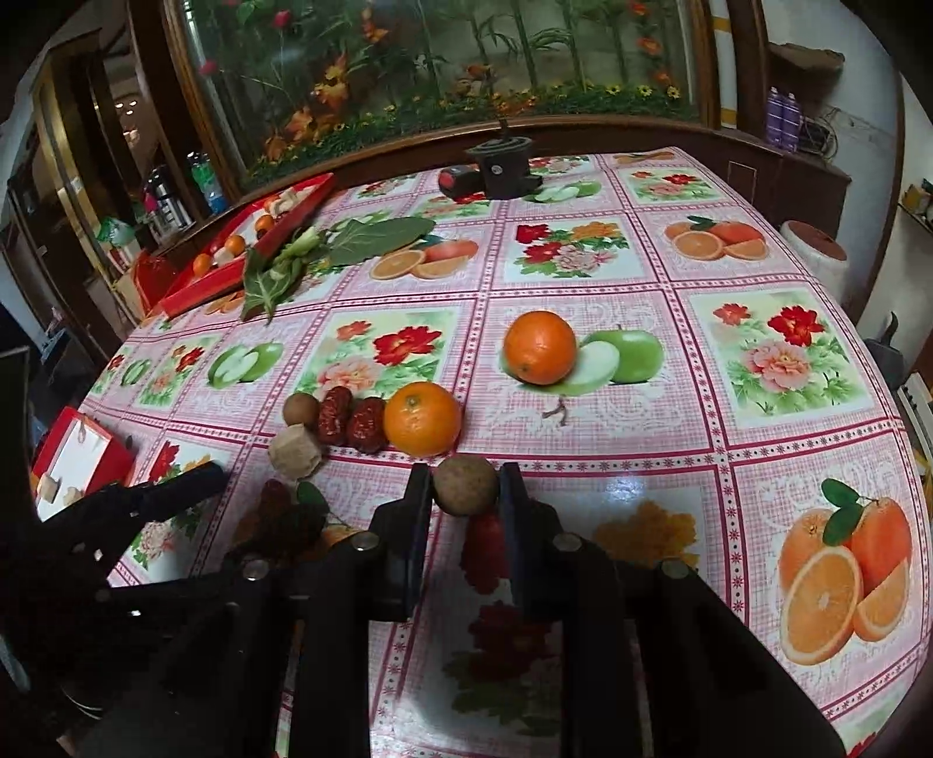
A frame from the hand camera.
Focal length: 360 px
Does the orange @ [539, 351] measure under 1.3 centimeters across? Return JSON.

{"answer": false}

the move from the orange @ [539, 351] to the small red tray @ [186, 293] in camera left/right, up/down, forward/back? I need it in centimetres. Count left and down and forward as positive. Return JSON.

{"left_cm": 38.2, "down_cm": -10.1, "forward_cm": 19.2}

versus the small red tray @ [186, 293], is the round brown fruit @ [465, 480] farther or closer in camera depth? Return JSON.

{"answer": "closer"}

